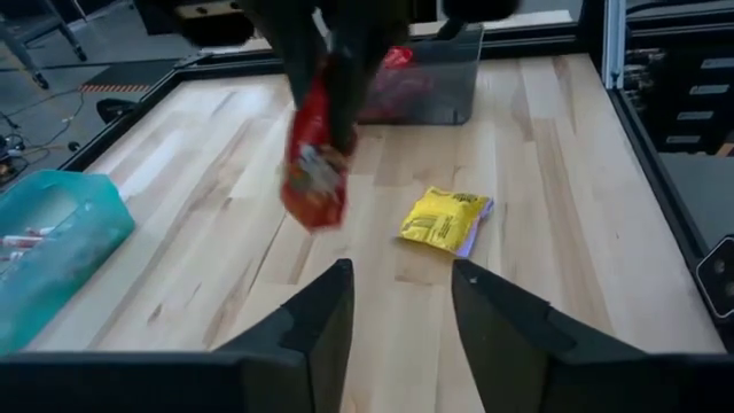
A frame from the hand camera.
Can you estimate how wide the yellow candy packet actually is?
~0.067 meters
